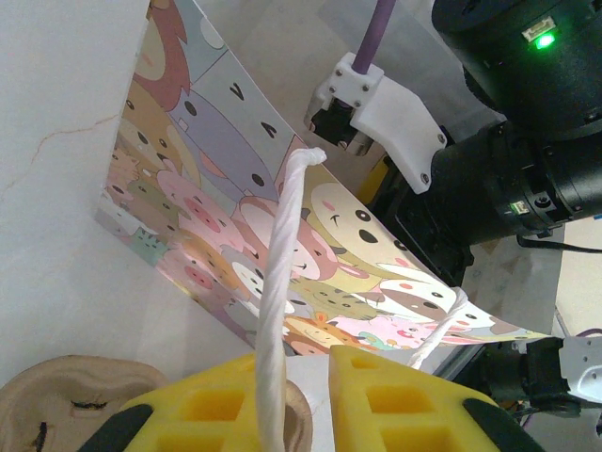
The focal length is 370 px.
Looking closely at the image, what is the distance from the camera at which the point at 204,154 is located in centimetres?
15.8

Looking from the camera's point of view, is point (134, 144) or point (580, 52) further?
point (134, 144)

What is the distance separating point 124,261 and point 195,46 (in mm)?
254

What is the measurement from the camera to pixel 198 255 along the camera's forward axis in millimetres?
262

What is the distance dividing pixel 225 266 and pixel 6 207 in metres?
0.186

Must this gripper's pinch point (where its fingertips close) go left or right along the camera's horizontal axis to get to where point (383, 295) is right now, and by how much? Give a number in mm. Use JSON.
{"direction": "right", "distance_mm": 38}

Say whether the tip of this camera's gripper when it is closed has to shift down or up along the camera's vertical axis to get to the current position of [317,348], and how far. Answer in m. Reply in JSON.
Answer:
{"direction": "down", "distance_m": 0.063}

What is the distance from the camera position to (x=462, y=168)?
7.21 inches

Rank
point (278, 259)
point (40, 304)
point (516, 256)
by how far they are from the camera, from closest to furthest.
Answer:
point (278, 259), point (516, 256), point (40, 304)

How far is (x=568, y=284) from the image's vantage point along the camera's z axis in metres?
0.723

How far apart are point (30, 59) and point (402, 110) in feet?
1.095

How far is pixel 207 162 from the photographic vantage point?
16.1 cm

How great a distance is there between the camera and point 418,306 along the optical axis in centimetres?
17.1

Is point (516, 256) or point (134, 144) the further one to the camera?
point (516, 256)

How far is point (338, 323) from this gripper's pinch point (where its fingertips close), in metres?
0.145

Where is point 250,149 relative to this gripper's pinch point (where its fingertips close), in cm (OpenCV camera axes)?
(-2.1, -6.4, 4.6)

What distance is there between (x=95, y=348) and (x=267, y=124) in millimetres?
261

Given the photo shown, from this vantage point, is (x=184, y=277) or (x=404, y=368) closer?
(x=404, y=368)

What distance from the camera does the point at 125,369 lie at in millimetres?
240

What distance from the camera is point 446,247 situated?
20.1cm

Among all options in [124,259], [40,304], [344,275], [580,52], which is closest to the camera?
[580,52]

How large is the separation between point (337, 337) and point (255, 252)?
9.3 centimetres

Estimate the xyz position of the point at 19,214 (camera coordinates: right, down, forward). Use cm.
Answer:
(-22.3, -0.9, 28.9)

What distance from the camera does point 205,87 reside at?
0.127 meters

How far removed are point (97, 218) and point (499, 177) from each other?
0.301 meters

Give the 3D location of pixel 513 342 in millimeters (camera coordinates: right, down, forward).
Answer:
(305, 168, 528)

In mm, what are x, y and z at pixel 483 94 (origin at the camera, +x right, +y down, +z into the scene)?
(66, -47, 132)
